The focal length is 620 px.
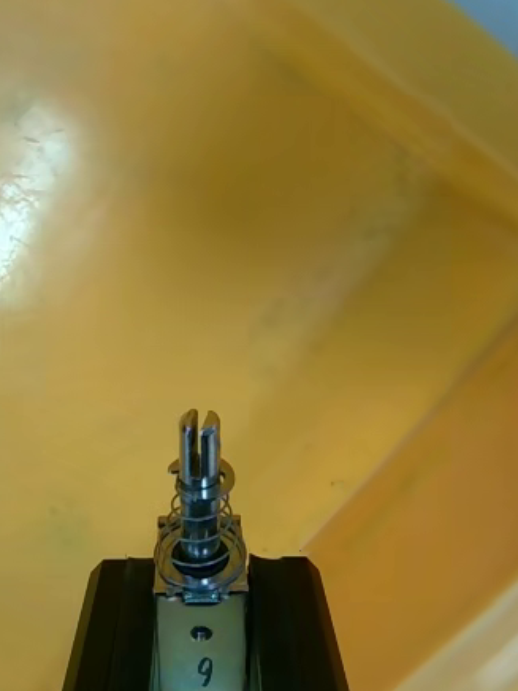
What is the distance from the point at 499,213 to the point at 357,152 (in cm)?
5.0

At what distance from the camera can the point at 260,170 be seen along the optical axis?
0.589 ft

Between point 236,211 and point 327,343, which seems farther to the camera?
point 327,343

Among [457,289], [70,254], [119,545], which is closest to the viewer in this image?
[70,254]

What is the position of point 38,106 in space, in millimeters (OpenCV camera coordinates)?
(-61, -66, 163)

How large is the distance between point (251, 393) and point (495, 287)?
87 millimetres

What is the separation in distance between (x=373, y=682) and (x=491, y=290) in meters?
0.12

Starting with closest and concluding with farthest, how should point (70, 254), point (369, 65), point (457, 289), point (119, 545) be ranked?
point (369, 65) → point (70, 254) → point (457, 289) → point (119, 545)

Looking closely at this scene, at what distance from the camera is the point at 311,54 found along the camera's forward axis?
166mm

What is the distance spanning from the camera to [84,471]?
223 millimetres

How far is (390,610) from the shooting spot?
0.675 feet

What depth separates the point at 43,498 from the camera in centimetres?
22.6

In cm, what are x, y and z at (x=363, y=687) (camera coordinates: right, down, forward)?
(3.1, 10.3, 20.1)

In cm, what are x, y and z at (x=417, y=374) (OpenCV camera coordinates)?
(5.4, 0.9, 21.9)

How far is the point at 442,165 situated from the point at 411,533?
0.12 m

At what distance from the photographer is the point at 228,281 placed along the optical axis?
19.5 centimetres

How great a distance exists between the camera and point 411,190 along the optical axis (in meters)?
0.19

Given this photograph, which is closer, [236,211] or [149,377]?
[236,211]

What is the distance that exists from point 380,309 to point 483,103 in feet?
0.32

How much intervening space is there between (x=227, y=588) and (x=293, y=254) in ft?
0.38

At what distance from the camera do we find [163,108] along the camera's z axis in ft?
0.55

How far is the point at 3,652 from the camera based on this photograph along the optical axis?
0.854ft
